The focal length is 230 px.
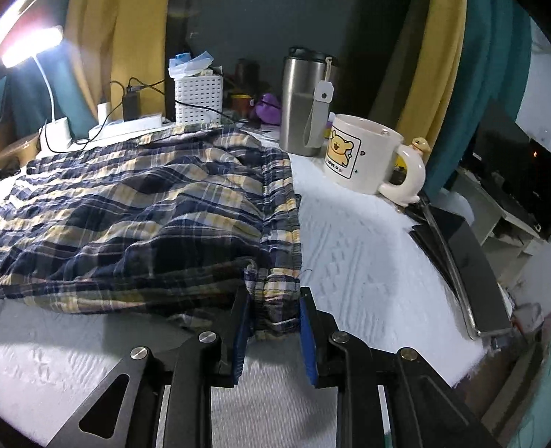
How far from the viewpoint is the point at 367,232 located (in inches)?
8.22

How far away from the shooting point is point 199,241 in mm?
117

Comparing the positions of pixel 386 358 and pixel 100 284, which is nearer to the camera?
pixel 386 358

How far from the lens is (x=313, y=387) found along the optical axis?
0.098m

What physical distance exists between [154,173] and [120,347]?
0.140m

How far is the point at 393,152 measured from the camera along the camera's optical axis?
0.238 m

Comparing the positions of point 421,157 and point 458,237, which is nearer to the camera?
point 458,237

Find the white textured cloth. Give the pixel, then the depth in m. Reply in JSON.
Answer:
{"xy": [368, 258], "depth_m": 0.181}

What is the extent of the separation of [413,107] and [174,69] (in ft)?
1.854

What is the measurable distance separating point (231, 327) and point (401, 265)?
164 millimetres

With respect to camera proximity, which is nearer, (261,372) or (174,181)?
(261,372)

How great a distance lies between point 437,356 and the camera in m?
0.108

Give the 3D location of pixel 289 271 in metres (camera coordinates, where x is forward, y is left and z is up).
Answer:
(0.116, -0.007, -0.025)

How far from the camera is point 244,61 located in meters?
0.465

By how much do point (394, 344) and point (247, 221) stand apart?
5.00 inches

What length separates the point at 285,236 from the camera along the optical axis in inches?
5.22

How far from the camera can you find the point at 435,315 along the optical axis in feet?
0.448

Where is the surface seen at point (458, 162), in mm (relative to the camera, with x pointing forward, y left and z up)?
(606, -669, 240)
